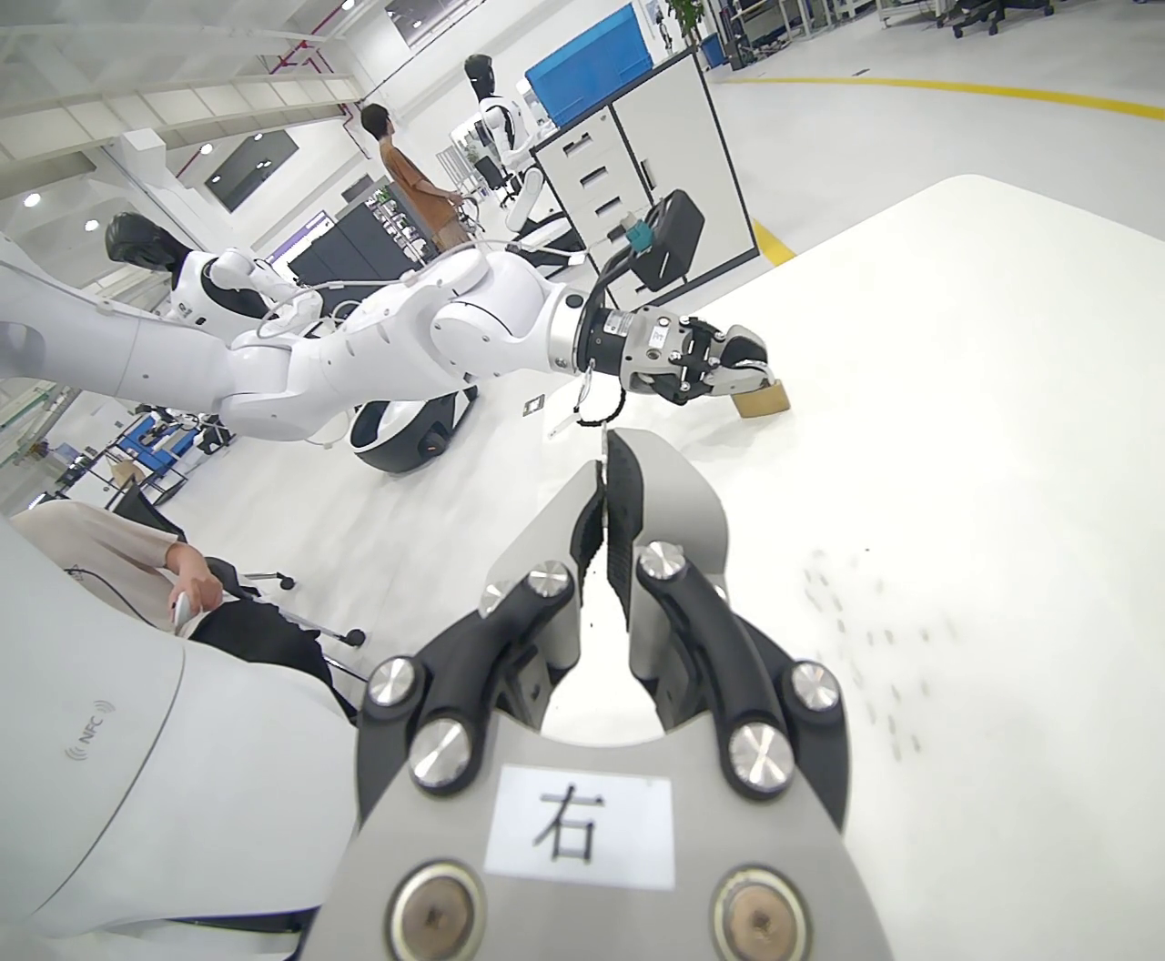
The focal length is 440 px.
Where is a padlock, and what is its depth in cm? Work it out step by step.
Location: (764, 396)
Endpoints: (737, 410), (785, 394)
Size in pixels = √((785 − 737)² + (410 − 394)²) = 51 px
Actual size ≈ 4.2 cm
Depth = focal length × actual size ÷ size in pixels = 440 × 4.2 ÷ 51 = 36.2 cm
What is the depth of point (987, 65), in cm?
219.7
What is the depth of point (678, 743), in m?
0.059
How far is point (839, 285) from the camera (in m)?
0.458
